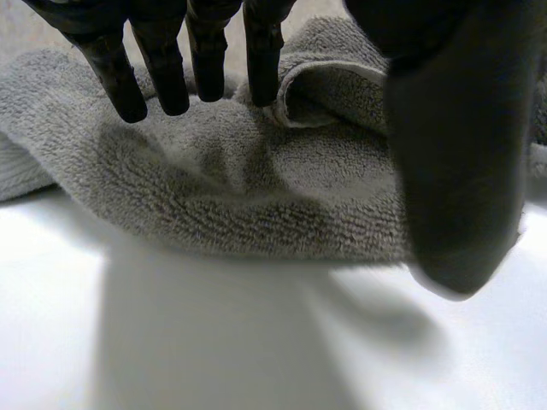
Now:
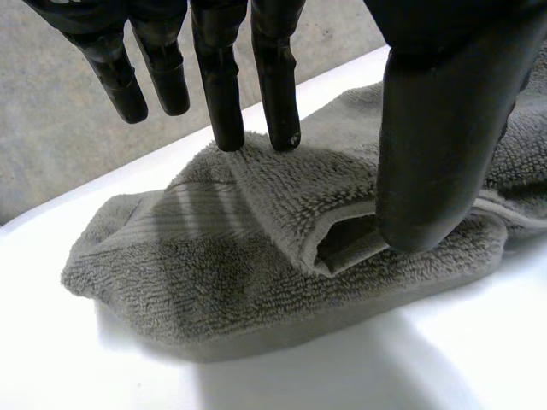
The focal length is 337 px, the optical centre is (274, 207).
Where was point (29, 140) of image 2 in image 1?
out of view
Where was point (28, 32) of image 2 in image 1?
out of view
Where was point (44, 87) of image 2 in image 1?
out of view
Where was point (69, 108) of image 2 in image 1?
out of view
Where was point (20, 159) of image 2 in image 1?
out of view
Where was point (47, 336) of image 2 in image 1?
out of view
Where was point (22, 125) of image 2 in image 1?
out of view
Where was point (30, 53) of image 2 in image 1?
out of view
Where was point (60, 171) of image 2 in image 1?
out of view
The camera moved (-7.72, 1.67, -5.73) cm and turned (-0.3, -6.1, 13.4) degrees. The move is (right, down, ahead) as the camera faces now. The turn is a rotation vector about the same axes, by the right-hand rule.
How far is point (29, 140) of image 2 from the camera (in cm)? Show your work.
Same point in image 1: out of view, so can't triangulate
Depth ≈ 62.9 cm
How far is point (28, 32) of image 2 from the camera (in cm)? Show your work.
Same point in image 1: out of view, so can't triangulate
Depth ≈ 57.4 cm
